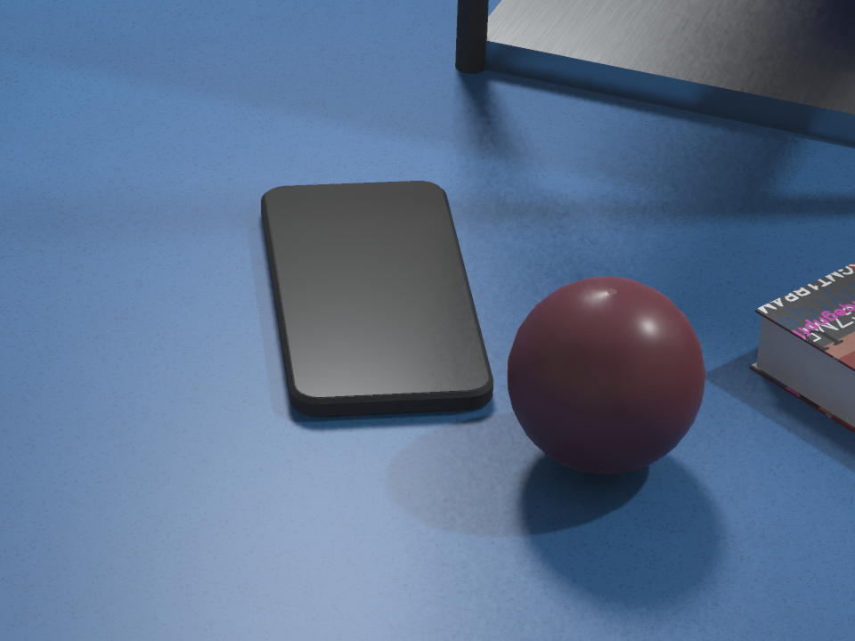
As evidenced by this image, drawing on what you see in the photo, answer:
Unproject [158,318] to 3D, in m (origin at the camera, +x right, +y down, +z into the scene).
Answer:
(-0.098, -0.001, 1.106)

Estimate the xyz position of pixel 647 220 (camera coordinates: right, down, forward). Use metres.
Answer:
(0.085, -0.039, 1.174)

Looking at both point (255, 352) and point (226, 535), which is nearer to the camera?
point (226, 535)

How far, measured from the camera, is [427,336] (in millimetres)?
1086

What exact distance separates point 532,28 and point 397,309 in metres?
0.219

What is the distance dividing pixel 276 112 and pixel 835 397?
29.2 centimetres

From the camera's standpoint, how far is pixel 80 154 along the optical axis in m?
1.205

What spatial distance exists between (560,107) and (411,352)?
0.680 ft

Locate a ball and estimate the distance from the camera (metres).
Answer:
(606, 375), 0.990 metres

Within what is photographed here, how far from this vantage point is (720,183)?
1200mm

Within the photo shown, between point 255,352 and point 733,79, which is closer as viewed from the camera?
point 255,352

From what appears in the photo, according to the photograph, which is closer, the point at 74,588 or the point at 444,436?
the point at 74,588

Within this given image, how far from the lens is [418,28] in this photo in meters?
1.304

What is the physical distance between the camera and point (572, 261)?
3.765ft

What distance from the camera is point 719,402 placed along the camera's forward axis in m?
1.071

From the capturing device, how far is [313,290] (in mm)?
1110

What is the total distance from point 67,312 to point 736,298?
247 millimetres

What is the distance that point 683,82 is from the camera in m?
1.243
